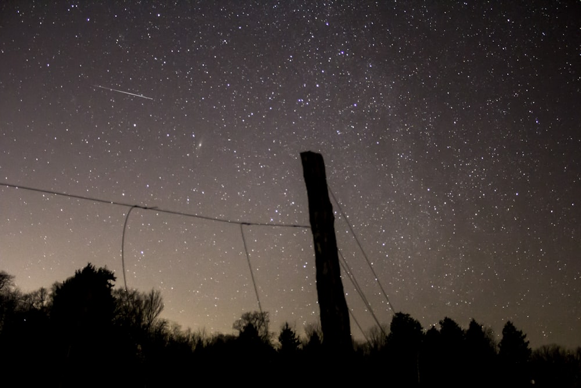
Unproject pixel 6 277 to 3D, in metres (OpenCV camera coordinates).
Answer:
(-37.80, 11.06, 53.88)

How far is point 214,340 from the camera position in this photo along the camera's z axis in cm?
2811

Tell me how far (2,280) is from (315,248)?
6153cm

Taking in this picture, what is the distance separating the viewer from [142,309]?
4109 cm

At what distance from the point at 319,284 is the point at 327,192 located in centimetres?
129

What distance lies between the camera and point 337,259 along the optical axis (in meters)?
5.50

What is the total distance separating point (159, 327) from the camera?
41125 millimetres

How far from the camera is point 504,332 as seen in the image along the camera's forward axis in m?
29.3

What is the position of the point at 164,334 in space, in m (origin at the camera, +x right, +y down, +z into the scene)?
(-10.80, 12.07, 34.72)

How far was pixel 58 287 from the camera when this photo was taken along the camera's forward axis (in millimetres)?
14773

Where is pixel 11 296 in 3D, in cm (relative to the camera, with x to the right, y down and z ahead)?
(-3594, 1319, 5219)

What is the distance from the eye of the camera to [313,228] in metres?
5.60

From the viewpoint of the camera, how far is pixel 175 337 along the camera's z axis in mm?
46375

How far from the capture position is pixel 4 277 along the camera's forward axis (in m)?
53.6
